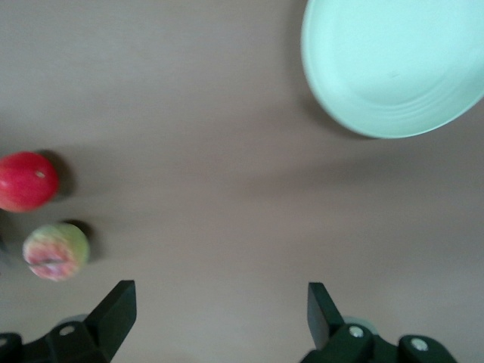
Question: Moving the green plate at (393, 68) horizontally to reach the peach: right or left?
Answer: Left.

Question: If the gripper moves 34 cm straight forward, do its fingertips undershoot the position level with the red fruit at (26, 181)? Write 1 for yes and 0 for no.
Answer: 0

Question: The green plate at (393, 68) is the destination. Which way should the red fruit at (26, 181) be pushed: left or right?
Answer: Right.

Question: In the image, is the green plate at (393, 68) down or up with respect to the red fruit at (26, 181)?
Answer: Up.

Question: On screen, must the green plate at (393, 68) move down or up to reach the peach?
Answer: Down.

